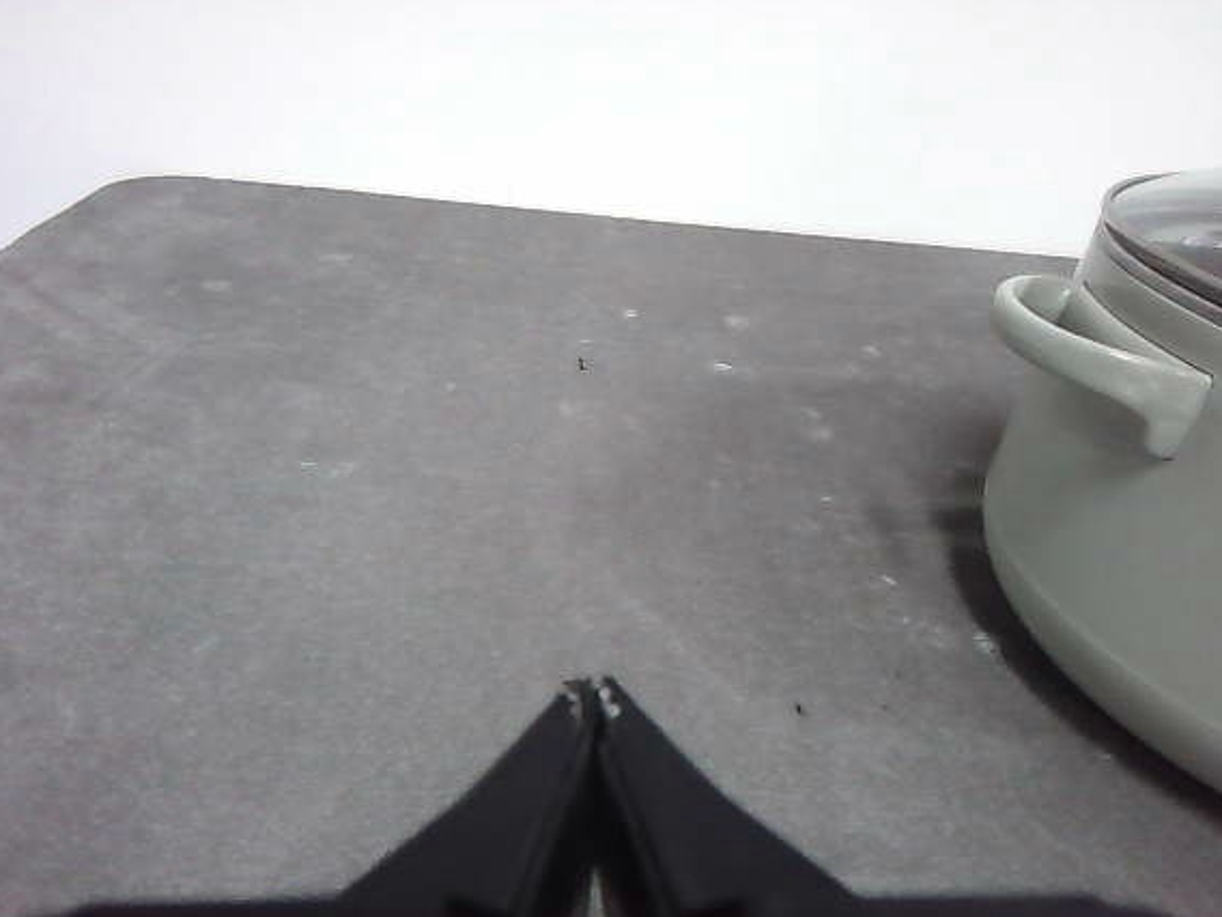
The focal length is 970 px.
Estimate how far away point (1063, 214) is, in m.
0.770
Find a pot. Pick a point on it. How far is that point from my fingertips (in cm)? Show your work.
Where the fingertips would meet: pixel (591, 710), depth ≈ 13.3 cm
Pot: pixel (1124, 496), depth ≈ 27.6 cm
Ahead = object depth − fingertip depth = 27.6 − 13.3 = 14.3 cm
Right of the fingertips ≈ 15.0 cm
Down from the fingertips ≈ -3.2 cm
Distance = √(ahead² + right² + down²) = √(14.3² + 15.0² + (-3.2)²) = 21.0 cm
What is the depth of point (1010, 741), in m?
0.305
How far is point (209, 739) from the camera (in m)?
0.274
